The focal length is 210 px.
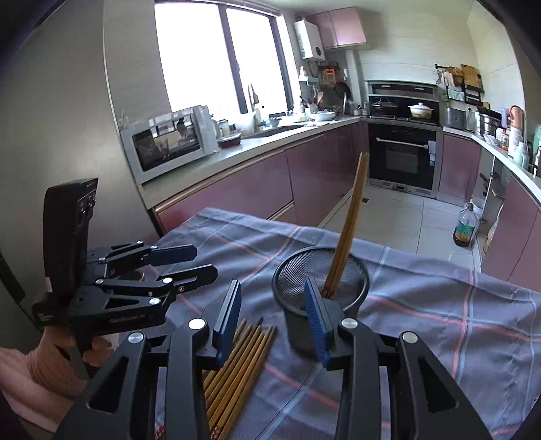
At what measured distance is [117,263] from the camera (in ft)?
0.534

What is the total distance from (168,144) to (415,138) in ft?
6.882

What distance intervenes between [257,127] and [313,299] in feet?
5.316

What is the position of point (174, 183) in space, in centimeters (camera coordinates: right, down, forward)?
(-32.7, -17.0, 63.4)

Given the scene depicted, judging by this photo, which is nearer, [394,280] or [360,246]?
[394,280]

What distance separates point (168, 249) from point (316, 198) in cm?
133.9

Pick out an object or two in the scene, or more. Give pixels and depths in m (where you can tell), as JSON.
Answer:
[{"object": "microwave", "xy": [166, 142], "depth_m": 0.721}, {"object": "cup", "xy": [320, 288]}]

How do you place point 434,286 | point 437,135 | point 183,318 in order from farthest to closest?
1. point 437,135
2. point 183,318
3. point 434,286

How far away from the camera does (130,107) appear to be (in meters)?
0.787

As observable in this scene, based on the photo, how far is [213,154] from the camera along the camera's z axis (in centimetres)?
92.4

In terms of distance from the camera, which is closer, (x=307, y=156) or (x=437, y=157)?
(x=307, y=156)

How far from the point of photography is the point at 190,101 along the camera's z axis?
1.169 meters

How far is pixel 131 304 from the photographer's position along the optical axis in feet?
0.371

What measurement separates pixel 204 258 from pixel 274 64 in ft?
7.485

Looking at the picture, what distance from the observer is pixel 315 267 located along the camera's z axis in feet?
0.702

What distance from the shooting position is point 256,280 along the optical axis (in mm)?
321

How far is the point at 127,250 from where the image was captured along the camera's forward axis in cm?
18.5

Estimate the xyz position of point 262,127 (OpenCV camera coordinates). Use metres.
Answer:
(-0.077, -0.857, 1.506)
